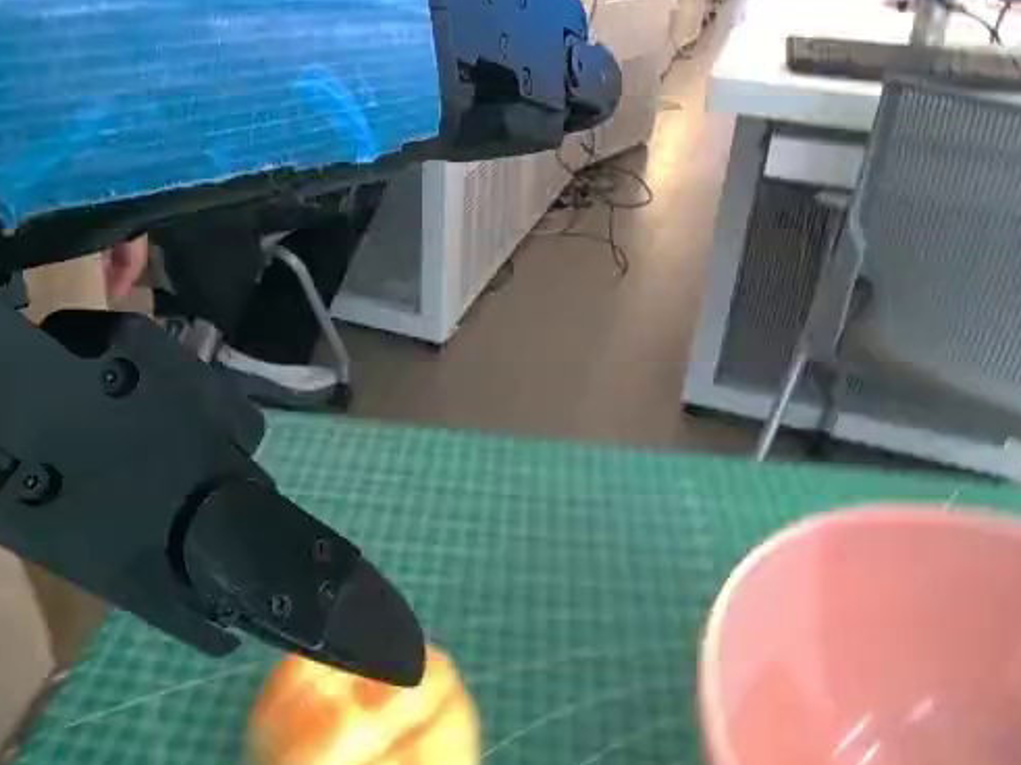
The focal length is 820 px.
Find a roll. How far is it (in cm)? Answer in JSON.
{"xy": [364, 730], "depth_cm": 25.5}
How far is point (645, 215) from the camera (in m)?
2.710
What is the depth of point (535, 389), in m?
1.749
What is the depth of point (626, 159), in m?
3.109
